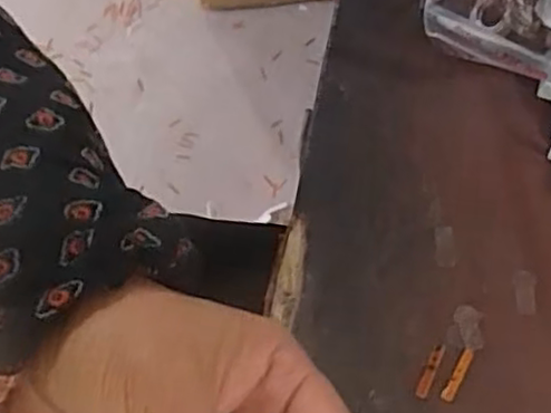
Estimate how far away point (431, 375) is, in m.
0.296
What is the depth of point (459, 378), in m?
0.295
